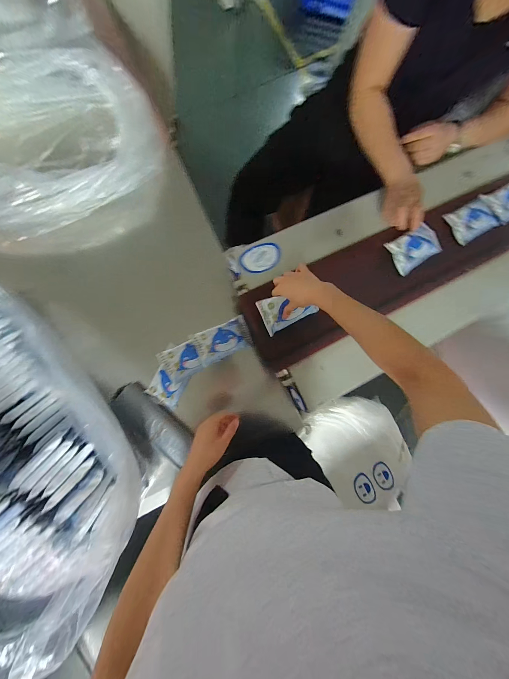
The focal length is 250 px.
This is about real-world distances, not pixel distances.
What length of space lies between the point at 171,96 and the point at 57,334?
3.555 ft

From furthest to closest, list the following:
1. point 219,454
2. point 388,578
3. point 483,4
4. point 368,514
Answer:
point 483,4 > point 219,454 > point 368,514 > point 388,578

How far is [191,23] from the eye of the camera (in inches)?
63.74

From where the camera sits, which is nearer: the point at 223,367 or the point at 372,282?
the point at 372,282

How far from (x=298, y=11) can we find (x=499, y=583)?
108.54 inches

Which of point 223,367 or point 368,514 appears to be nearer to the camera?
point 368,514

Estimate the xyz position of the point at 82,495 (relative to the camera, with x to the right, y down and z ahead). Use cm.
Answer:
(-31.5, 28.5, 45.5)

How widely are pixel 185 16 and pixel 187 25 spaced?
0.04m

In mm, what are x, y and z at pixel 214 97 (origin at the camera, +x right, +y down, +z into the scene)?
(-224, -1355, 1378)

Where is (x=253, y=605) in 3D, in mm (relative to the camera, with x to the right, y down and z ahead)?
(-1, 193, 183)

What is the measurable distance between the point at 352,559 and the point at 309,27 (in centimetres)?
275.2

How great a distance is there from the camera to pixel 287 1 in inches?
62.95

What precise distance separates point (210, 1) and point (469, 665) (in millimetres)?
2751

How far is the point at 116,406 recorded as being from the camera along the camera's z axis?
0.57 meters

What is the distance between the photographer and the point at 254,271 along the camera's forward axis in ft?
1.93

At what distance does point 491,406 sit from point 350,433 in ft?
4.11

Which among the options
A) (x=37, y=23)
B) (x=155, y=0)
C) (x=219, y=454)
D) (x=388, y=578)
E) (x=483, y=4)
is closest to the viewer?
(x=388, y=578)

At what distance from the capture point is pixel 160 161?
641 millimetres

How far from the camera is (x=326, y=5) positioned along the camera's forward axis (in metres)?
1.58

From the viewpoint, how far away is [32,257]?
622mm

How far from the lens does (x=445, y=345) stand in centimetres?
159.3

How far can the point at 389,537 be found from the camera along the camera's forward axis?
0.591 ft

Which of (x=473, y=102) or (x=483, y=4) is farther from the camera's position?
(x=473, y=102)
